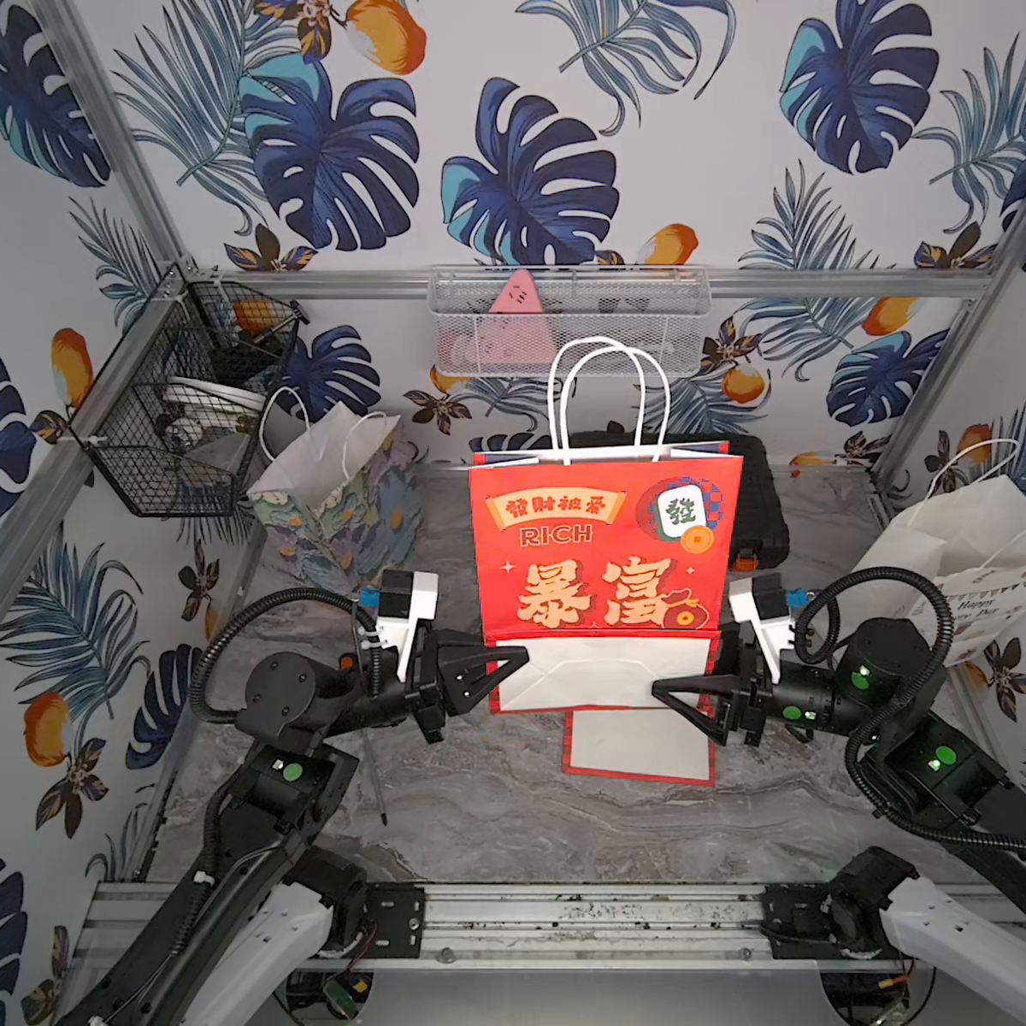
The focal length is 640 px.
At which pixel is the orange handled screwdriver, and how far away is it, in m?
(368, 743), 0.906 m
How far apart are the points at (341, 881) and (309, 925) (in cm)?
5.6
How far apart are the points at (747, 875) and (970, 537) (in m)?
0.593
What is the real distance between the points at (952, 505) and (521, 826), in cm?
72.2
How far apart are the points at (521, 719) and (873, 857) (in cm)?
46.3
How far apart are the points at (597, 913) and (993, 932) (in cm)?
40.6
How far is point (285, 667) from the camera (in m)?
0.497
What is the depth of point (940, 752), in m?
0.522
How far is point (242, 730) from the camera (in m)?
0.484
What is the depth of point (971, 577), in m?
0.778
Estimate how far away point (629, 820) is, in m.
0.841
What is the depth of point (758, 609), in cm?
55.6
